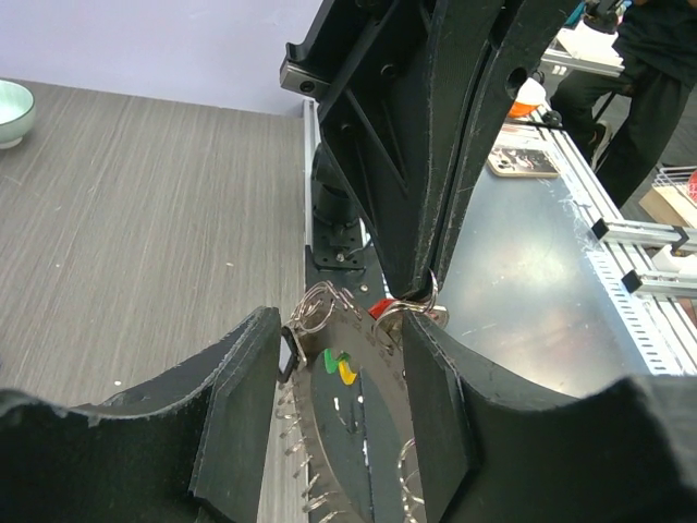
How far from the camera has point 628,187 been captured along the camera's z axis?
1.833 m

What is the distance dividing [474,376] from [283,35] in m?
0.747

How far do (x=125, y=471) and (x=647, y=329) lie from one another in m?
0.733

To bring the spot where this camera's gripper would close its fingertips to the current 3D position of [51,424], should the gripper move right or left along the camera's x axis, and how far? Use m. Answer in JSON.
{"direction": "left", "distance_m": 0.024}

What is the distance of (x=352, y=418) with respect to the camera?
0.444 m

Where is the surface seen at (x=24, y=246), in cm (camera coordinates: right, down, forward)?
(-37.9, -2.0, 49.2)

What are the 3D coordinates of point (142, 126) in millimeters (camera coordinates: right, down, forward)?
(-328, -216, 670)

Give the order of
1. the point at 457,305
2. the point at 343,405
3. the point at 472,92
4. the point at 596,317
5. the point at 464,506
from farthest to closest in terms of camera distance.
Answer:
1. the point at 596,317
2. the point at 457,305
3. the point at 343,405
4. the point at 472,92
5. the point at 464,506

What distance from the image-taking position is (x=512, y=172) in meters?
0.780

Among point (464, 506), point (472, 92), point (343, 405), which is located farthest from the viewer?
point (343, 405)

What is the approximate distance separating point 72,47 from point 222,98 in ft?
0.788

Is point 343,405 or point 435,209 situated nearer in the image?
point 435,209

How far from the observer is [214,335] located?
0.474 metres

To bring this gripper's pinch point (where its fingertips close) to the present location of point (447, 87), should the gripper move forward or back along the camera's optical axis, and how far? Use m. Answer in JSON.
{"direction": "back", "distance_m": 0.020}

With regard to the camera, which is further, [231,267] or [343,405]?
[231,267]

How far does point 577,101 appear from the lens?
5.319 feet

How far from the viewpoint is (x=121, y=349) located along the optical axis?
0.441 m

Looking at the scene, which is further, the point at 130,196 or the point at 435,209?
the point at 130,196

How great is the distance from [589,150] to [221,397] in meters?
2.193

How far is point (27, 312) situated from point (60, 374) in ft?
0.283

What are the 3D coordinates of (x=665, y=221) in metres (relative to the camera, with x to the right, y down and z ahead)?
(1.704, -0.226, 2.275)

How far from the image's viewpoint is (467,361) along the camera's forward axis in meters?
0.094

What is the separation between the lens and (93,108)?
2.211 ft

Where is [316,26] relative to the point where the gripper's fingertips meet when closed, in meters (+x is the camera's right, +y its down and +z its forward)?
(-0.009, -0.108, 0.011)

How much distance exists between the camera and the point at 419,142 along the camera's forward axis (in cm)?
14.2

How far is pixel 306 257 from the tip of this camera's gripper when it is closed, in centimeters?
42.3

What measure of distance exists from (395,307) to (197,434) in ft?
0.313
